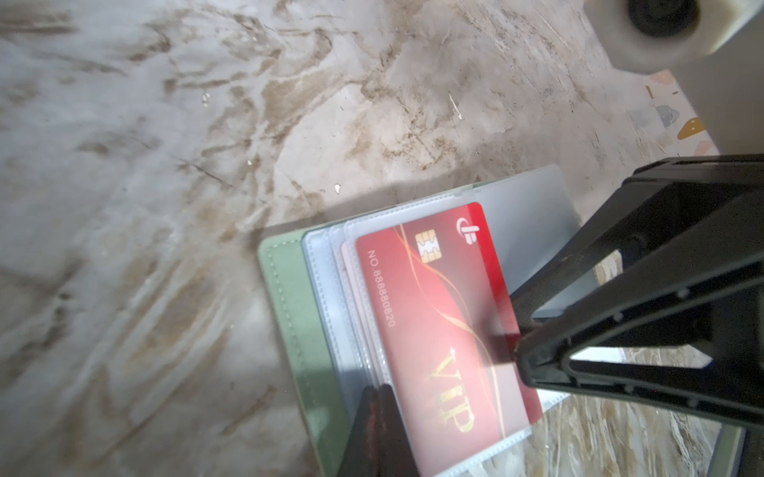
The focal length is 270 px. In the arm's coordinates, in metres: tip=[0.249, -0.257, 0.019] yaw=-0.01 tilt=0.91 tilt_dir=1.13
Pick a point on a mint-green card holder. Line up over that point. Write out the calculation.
Mint-green card holder: at (289, 297)
Where the gripper would land: (361, 402)
Error right in the picture: about -0.031 m
Error up in the picture: about 0.034 m
Picture right, in the arm's axes = (cos(yaw), sin(yaw)) = (cos(-0.01), sin(-0.01)) = (1.000, -0.010)
Picture up, in the arm's axes = (-sin(yaw), cos(yaw)) = (0.010, 1.000)
Move = error right * picture right + error up * picture up = -0.031 * (1.000, -0.010) + 0.034 * (0.010, 1.000) = (-0.031, 0.034) m
Goal = tip + move = (0.249, -0.257) + (-0.031, 0.034) = (0.218, -0.223) m
Length of the move = sqrt((-0.031)^2 + 0.034^2) = 0.046 m
Lined up to begin with (within 0.02 m)? 0.046 >= 0.02, so no
